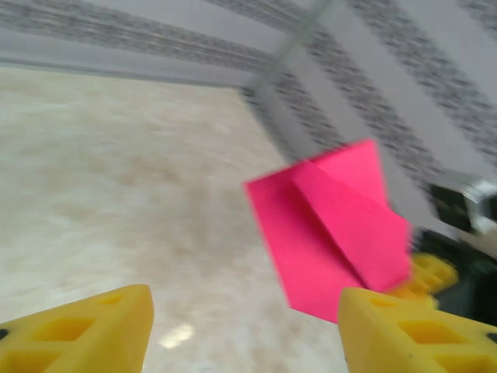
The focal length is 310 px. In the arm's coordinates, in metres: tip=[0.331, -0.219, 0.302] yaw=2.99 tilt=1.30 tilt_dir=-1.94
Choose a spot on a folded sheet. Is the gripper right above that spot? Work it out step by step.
Folded sheet: pixel (334, 233)
Spot straight below the gripper: below the image
Offset right in the image ≈ 0.092 m
Offset up in the image ≈ 0.080 m
Image right, in the arm's axes = (cos(yaw), sin(yaw)) = (cos(2.99), sin(2.99)) = (-0.989, 0.151)
Image up, in the arm's axes = (-sin(yaw), cos(yaw)) = (-0.151, -0.989)
Move = offset right × image right + offset up × image up = 0.092 × (-0.989, 0.151) + 0.080 × (-0.151, -0.989) = (-0.103, -0.065) m
Goal = tip + move = (0.331, -0.219) + (-0.103, -0.065) = (0.228, -0.284) m
Distance to move = √((-0.103)² + (-0.065)²) = 0.122 m
Lined up (within 0.02 m)? 0.122 ≥ 0.02, so no
